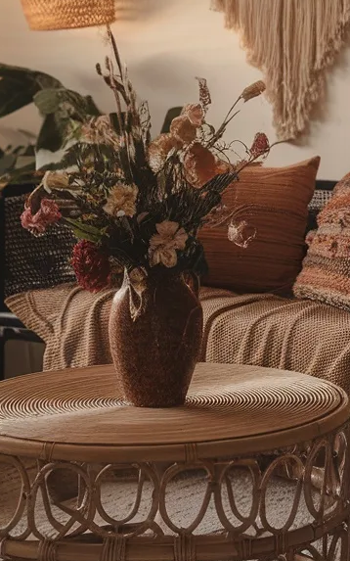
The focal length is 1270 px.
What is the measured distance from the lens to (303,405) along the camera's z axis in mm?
2430

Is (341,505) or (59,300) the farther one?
(59,300)

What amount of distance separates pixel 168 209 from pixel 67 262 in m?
1.54

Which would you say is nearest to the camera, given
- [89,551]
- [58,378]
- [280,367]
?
[89,551]

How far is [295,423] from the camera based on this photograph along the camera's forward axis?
2.31 metres

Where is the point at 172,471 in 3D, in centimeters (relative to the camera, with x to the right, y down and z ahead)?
(0, 33, 223)

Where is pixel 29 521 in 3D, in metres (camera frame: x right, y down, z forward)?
(-0.25, 0.42, 2.30)

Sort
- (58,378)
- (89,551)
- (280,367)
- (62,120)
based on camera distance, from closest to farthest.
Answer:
(89,551) → (58,378) → (280,367) → (62,120)

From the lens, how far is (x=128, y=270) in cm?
242

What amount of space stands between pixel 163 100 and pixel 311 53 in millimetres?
607

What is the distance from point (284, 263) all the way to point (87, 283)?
138 cm

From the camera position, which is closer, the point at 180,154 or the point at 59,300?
the point at 180,154

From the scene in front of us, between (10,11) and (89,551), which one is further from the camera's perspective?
(10,11)

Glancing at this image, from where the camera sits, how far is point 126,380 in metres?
2.48

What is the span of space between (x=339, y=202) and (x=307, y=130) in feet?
1.85

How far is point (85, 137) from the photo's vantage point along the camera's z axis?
2438mm

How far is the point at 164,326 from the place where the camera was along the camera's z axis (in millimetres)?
2430

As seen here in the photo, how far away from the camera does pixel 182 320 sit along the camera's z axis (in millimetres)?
2441

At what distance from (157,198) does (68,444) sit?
0.50 metres

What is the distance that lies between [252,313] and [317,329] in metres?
0.22

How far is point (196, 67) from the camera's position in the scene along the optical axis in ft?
13.9

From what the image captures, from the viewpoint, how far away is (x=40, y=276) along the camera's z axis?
3890 mm

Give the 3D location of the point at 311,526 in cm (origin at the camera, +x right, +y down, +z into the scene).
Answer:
(25, 45, 235)
